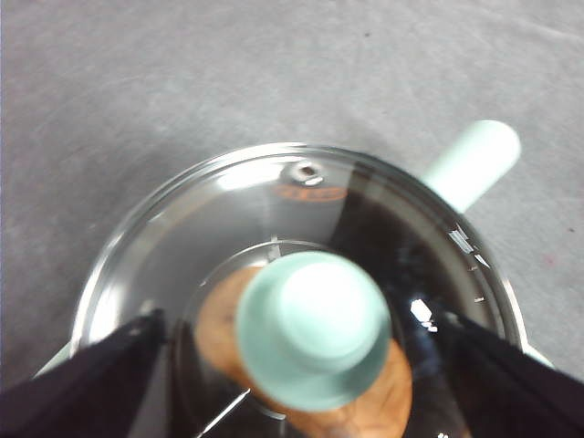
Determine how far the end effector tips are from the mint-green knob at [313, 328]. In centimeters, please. 1.4 centimeters.
